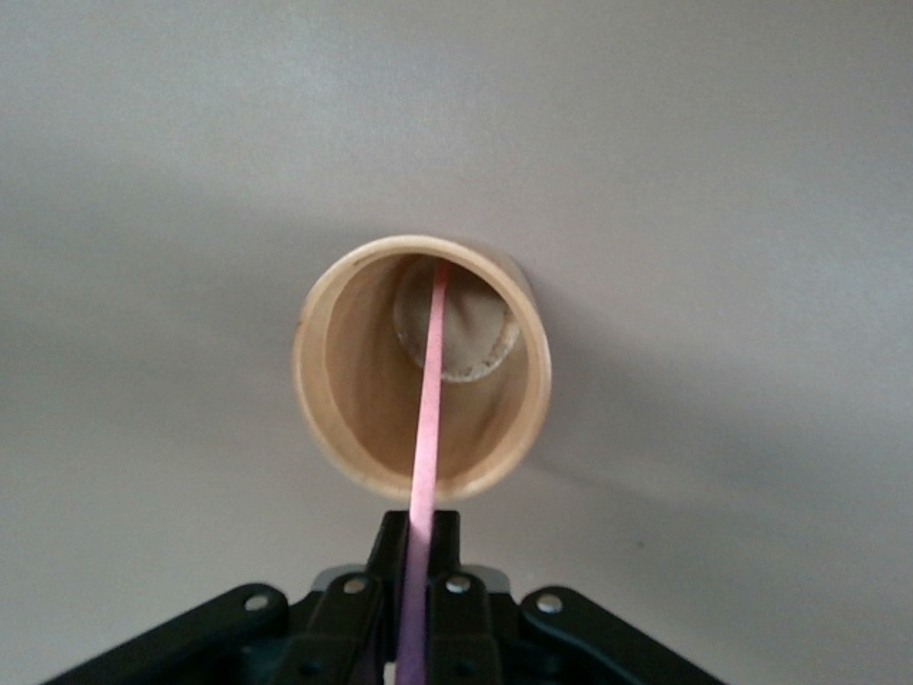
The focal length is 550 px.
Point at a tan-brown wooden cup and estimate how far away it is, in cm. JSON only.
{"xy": [357, 357], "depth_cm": 22.2}
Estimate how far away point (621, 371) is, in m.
0.289
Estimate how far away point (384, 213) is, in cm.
28.4
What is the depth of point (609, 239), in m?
0.276
